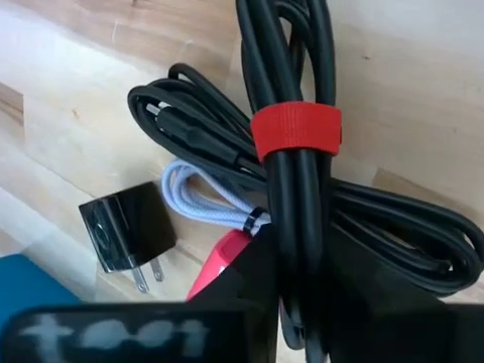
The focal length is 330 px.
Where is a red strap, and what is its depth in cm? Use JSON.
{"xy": [295, 128], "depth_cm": 8.7}
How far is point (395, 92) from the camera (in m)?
0.114
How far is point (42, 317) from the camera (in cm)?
3.5
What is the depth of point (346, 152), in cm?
12.8
